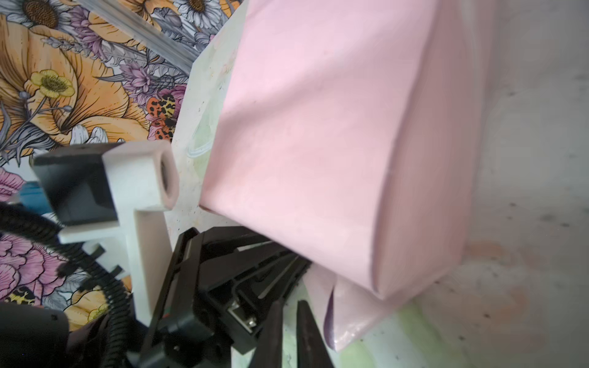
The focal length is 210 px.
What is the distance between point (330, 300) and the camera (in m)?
0.139

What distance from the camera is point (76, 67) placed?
1.652ft

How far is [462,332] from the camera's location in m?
0.093

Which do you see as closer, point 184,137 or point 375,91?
point 375,91

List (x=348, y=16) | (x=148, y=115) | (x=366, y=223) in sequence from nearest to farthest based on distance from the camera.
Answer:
(x=366, y=223)
(x=348, y=16)
(x=148, y=115)

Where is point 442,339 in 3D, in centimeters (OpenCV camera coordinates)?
(7.3, 6.4, 9.7)

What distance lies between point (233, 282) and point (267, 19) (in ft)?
0.490

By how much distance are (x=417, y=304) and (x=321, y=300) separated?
0.062m

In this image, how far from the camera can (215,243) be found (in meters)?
0.143

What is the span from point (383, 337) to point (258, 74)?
0.514ft

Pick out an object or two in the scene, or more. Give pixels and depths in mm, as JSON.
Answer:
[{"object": "paper", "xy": [318, 127], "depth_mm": 73}]

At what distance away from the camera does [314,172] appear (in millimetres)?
68

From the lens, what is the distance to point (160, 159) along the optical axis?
10.0 centimetres

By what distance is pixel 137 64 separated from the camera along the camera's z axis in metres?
0.587

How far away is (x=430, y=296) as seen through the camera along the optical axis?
104 millimetres

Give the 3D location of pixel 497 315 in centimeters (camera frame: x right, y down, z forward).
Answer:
(8.8, 4.7, 8.7)

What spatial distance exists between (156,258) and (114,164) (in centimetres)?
5.7

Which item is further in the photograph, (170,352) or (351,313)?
(351,313)
